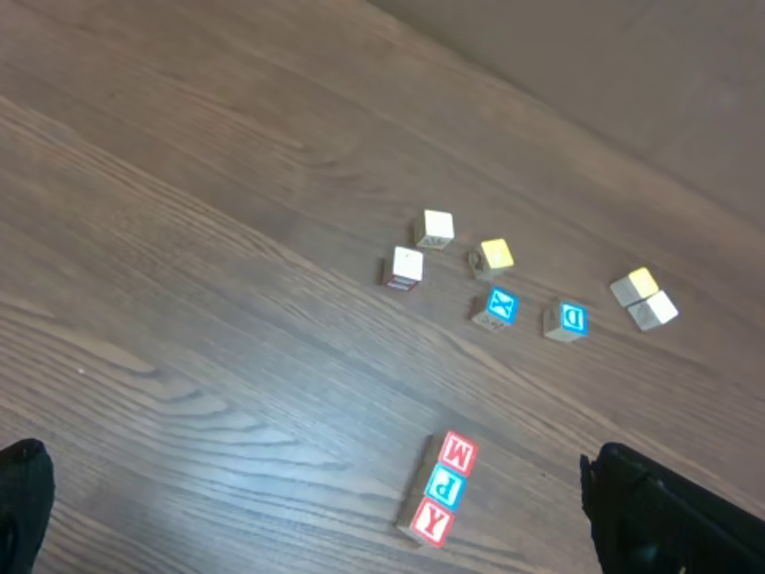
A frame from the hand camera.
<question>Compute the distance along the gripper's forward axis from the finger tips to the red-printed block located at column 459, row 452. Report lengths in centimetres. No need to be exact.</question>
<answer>Approx. 27 cm.</answer>
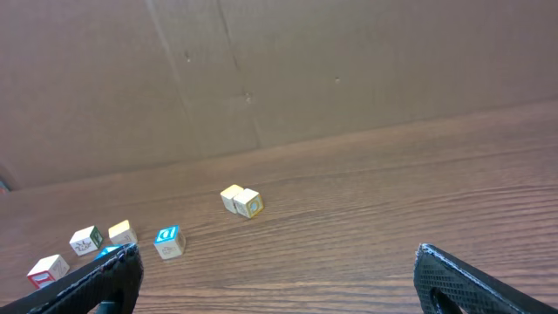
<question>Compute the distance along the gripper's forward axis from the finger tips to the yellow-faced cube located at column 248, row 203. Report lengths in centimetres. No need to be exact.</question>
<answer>Approx. 28 cm.</answer>
